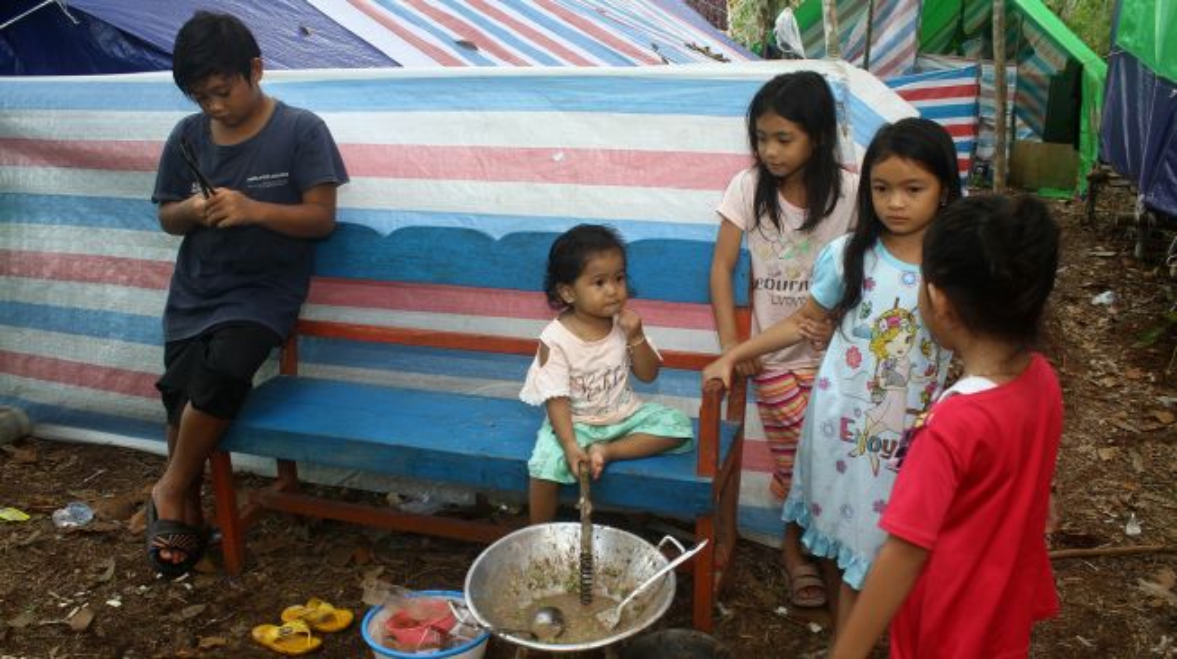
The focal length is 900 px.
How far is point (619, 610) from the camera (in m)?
2.247
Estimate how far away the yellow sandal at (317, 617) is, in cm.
296.9
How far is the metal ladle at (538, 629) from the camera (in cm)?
230.3
